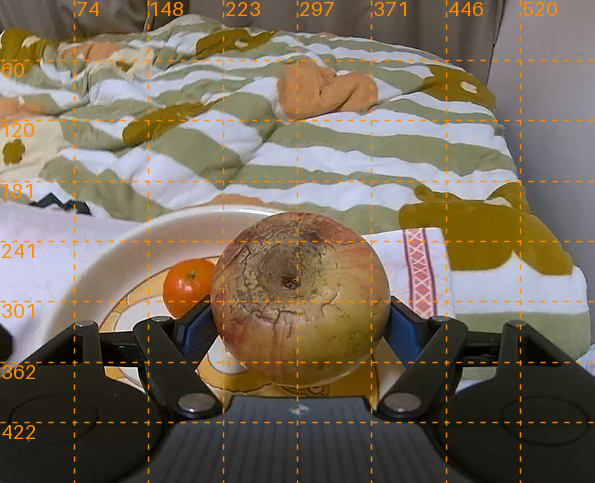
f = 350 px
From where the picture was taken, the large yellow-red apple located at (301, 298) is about 10.9 cm away.
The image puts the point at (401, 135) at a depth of 61.2 cm.
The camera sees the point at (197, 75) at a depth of 76.2 cm.
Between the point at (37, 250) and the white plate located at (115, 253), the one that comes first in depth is the white plate located at (115, 253).
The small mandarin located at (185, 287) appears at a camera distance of 17.4 cm.
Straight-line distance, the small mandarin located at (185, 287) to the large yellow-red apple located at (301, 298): 8.7 cm.
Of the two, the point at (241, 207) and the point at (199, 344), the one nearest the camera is the point at (199, 344).
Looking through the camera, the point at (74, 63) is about 77.5 cm away.
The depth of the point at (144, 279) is 20.3 cm.
